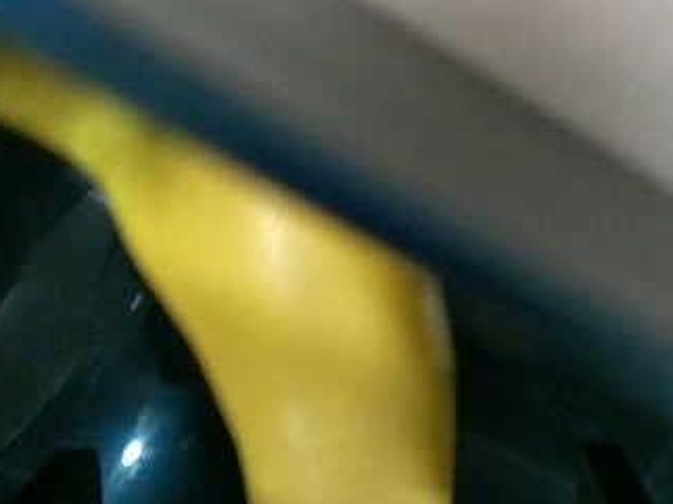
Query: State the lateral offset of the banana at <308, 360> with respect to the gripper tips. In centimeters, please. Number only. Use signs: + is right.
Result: -0.3
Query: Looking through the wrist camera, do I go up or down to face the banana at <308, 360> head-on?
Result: up
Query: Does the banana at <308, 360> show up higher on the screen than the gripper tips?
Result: yes
